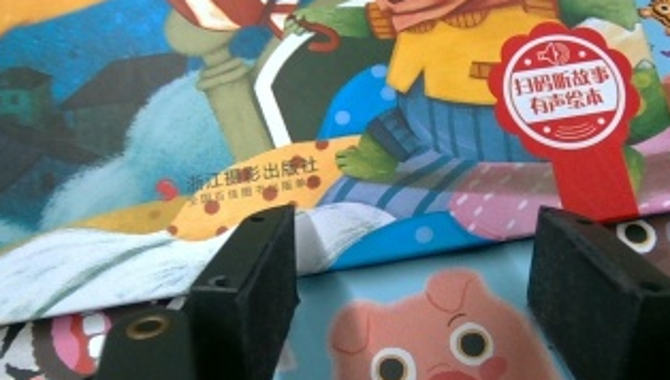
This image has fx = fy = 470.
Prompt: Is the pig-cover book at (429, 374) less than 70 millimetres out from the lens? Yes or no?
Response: No.

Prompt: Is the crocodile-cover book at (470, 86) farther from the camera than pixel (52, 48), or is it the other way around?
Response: pixel (52, 48)

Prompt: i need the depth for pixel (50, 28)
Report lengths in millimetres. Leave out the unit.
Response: 134

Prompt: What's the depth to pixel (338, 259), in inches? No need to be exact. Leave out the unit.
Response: 4

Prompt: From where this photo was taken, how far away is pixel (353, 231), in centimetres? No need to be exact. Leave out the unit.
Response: 11

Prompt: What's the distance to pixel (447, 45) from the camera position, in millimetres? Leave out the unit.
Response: 114

